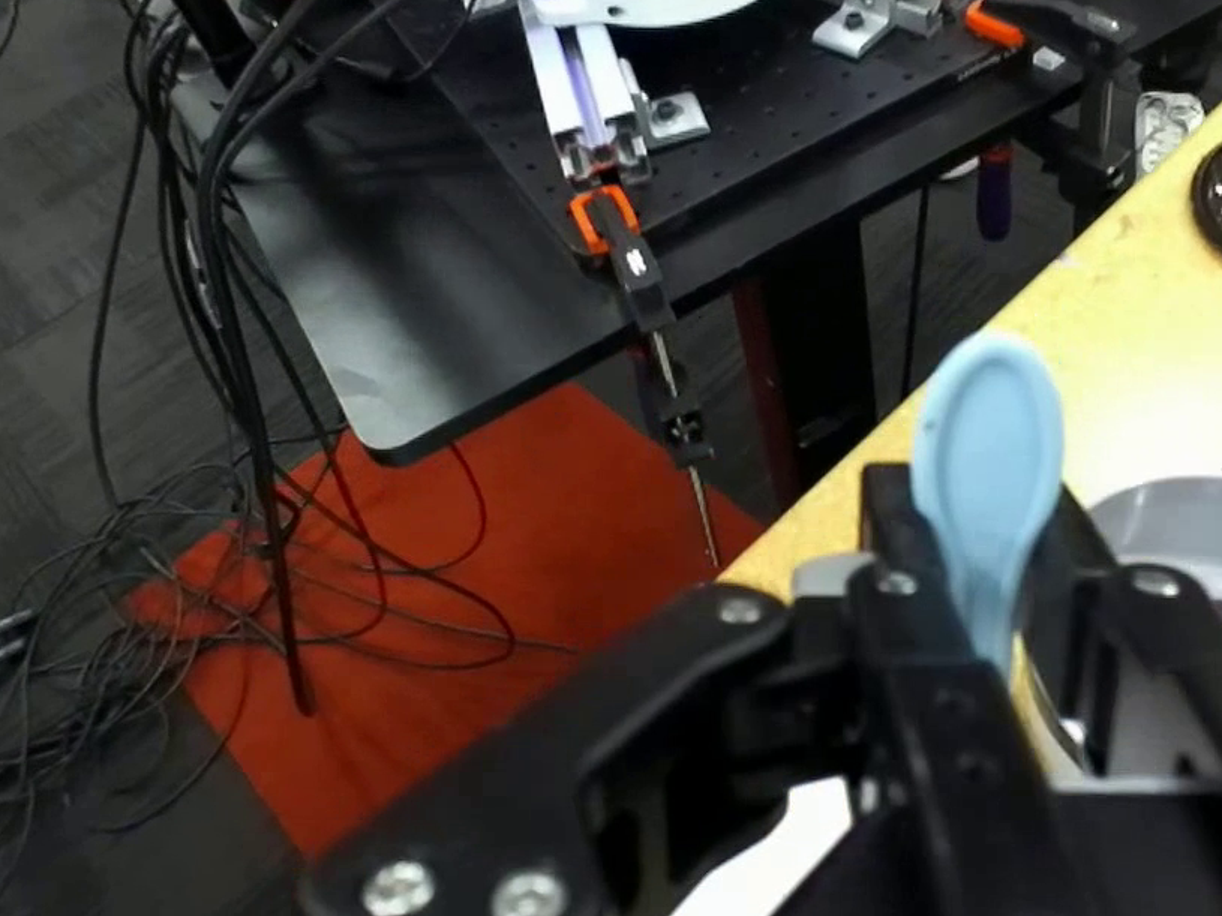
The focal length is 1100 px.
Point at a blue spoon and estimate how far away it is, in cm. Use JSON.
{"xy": [987, 450], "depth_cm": 16.0}
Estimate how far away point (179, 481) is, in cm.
141.2
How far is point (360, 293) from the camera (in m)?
0.57
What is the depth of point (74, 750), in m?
1.19
